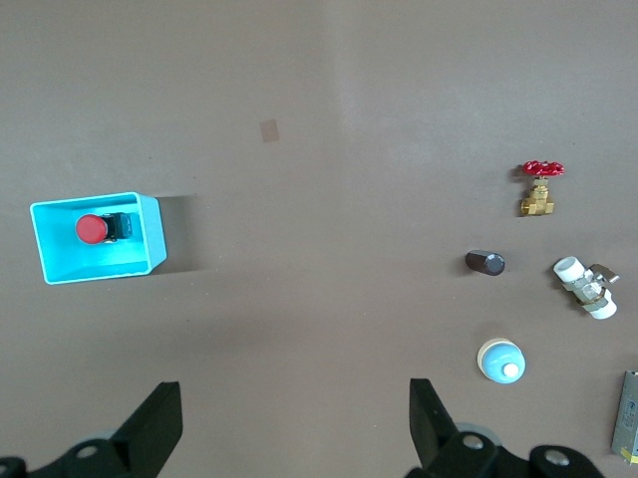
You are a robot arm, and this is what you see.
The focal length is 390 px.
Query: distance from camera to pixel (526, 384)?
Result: Roughly 23.1 inches
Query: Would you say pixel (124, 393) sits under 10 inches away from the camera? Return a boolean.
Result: False
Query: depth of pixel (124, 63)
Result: Roughly 21.1 inches
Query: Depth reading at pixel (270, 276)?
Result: Roughly 22.6 inches
